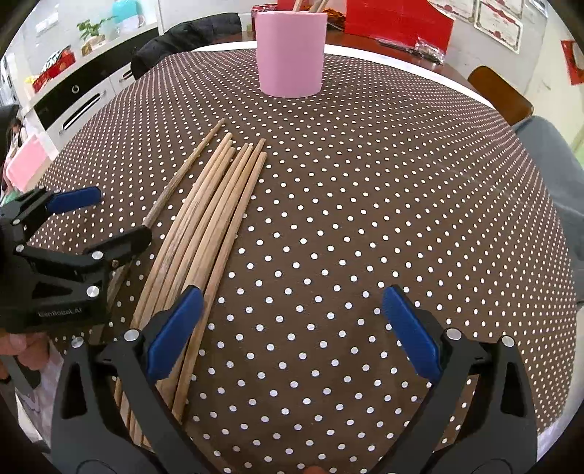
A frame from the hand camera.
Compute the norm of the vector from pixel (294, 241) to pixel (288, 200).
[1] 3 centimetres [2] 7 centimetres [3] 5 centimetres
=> [1]
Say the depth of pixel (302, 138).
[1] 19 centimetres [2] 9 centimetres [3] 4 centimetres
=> [1]
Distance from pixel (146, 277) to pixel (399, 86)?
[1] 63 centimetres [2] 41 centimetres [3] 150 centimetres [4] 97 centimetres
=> [2]
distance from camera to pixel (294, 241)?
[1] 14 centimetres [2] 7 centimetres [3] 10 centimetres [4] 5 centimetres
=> [1]
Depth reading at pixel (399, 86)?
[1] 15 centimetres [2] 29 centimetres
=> [2]
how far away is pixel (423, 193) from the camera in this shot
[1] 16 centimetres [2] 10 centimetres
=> [1]
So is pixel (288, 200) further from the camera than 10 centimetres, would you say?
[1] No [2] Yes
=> [2]
